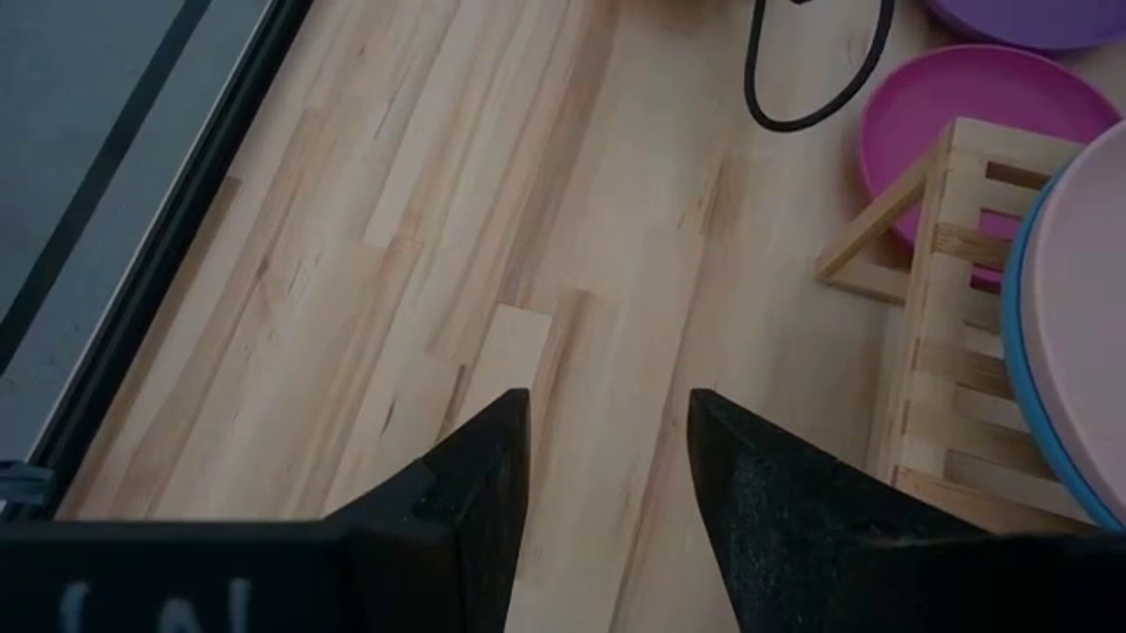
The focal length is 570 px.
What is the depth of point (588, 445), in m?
0.39
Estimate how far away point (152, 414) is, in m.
0.41
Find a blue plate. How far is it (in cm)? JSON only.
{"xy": [1026, 392], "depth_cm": 19.4}
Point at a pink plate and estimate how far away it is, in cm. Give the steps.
Location: (982, 81)
Edges: (861, 134), (1079, 79)
Span in the image = sqrt((1079 - 861)^2 + (134 - 79)^2) = 225 px
Physical span: about 17.1 cm
Distance = focal length * physical span / span in the image = 570 * 17.1 / 225 = 43.3 cm
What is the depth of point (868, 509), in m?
0.06
